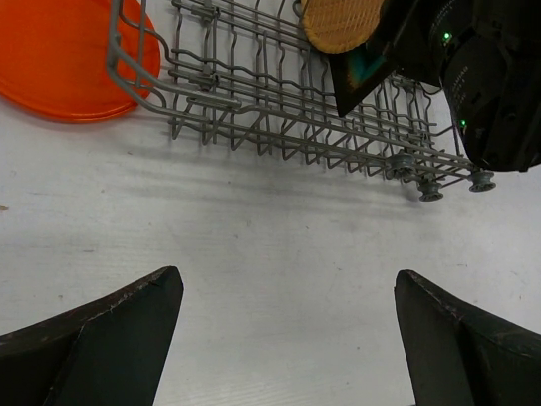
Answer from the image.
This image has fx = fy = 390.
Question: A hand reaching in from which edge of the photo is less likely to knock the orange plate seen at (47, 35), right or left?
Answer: right

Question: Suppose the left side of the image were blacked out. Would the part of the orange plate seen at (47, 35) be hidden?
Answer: yes

